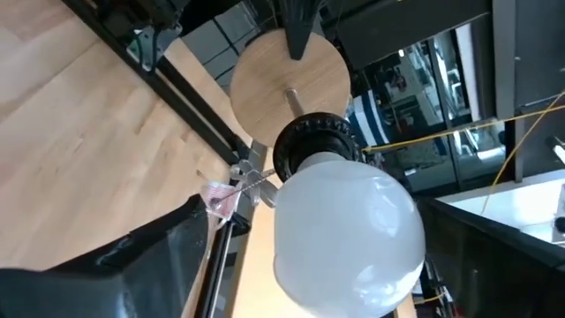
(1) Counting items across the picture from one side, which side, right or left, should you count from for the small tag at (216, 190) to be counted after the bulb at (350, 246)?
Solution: right
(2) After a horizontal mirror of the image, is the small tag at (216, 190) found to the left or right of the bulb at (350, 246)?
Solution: right
